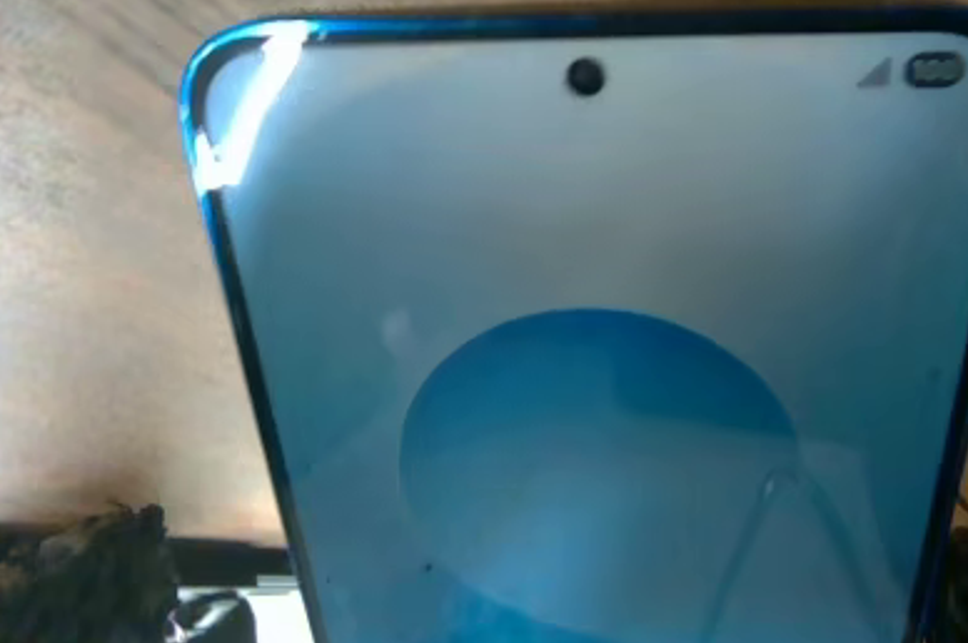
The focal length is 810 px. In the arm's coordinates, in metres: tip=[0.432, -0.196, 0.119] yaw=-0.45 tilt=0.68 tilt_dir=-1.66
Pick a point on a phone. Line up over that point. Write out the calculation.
Phone: at (614, 238)
Going straight down, the gripper lands at: (539, 523)
Offset right in the picture ~ 0.012 m
Offset up in the picture ~ 0.032 m
Picture right, in the arm's axes = (cos(yaw), sin(yaw)) = (cos(-0.45), sin(-0.45)) = (0.900, -0.435)
Picture up, in the arm's axes = (-sin(yaw), cos(yaw)) = (0.435, 0.900)
Move = offset right * picture right + offset up * picture up = 0.012 * (0.900, -0.435) + 0.032 * (0.435, 0.900) = (0.025, 0.024) m
New position = tip + move = (0.432, -0.196) + (0.025, 0.024) = (0.457, -0.172) m
Distance to move = sqrt(0.025**2 + 0.024**2) = 0.035 m
Lined up already (within 0.02 m)? 0.035 >= 0.02, so no
